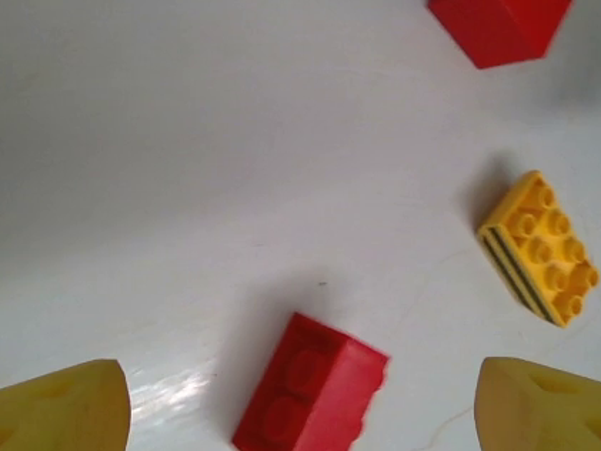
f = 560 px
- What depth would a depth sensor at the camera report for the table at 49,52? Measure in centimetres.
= 14.7
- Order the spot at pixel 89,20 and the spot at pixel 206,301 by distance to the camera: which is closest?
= spot at pixel 89,20
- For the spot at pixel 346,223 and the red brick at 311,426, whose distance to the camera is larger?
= spot at pixel 346,223
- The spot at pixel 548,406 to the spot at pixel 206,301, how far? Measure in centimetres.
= 12.1
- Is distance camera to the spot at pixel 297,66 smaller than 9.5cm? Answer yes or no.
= No.
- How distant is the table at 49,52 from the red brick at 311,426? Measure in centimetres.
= 12.8
